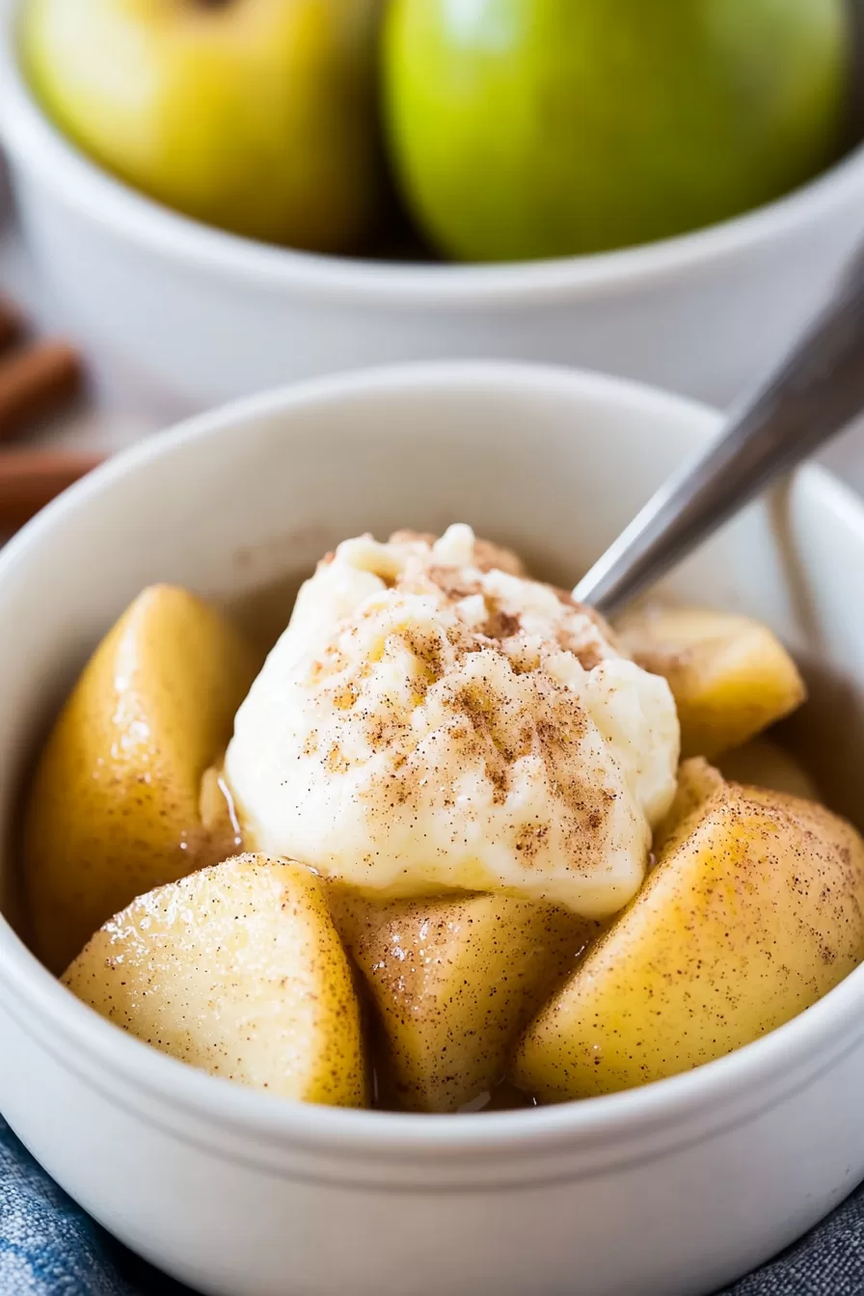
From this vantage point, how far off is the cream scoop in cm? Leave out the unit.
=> 27.1
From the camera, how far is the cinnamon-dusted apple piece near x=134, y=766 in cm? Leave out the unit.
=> 29.1
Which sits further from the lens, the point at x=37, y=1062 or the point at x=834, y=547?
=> point at x=834, y=547
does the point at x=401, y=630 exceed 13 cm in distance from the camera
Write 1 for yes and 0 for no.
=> 1
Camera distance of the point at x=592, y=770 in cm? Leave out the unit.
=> 27.5
